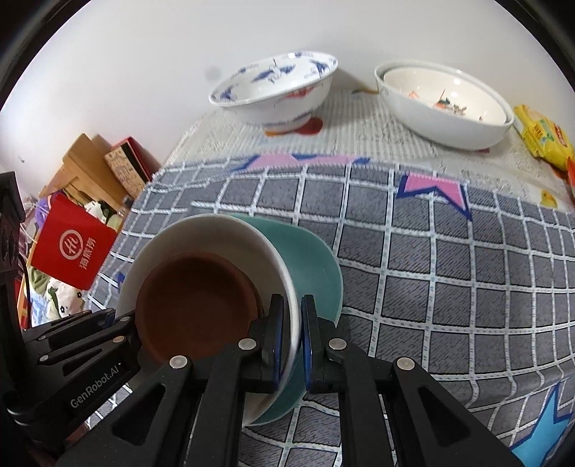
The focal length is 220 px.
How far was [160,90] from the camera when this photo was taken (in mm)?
342

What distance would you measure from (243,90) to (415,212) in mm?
306

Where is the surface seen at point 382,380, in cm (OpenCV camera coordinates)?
(3.2, 4.8, 6.3)

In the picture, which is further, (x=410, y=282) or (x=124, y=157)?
(x=124, y=157)

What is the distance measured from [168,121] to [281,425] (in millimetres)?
607

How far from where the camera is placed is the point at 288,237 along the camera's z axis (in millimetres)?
158

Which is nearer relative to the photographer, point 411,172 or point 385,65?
point 411,172

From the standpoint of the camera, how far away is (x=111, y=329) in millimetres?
87

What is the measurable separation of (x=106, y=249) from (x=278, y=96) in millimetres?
666

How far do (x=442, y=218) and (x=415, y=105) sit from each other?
0.12 metres

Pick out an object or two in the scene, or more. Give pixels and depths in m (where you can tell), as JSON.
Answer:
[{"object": "teal square plate", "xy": [312, 266], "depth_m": 0.147}, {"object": "red bag", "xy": [72, 244]}, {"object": "white bowl", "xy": [442, 104], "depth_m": 0.225}, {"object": "grey checked cloth", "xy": [449, 269], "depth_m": 0.148}, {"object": "brown clay dish", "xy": [194, 301], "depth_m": 0.118}, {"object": "blue-patterned bowl", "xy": [276, 89]}]

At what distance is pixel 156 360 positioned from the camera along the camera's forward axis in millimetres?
95

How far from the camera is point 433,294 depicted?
0.14m

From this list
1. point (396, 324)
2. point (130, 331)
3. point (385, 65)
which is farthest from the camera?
point (385, 65)

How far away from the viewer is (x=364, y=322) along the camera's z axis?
0.476 ft

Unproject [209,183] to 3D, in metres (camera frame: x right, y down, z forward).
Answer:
(-0.099, -0.075, 0.247)

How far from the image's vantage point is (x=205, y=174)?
0.881 feet

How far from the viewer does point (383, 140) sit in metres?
0.23
